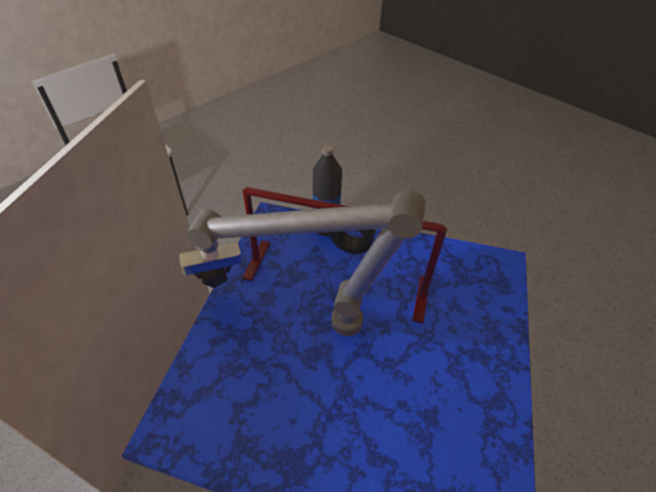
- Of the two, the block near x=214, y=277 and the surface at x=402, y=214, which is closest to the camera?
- The surface at x=402, y=214 is closer.
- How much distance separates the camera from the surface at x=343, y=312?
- 1.11 meters, roughly.
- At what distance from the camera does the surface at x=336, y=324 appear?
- I'd say 1.17 meters.
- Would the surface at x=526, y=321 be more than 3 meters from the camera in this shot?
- no
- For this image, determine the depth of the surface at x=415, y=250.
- Close to 1.40 meters.
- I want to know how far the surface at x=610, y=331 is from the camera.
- 2.14 meters, roughly.
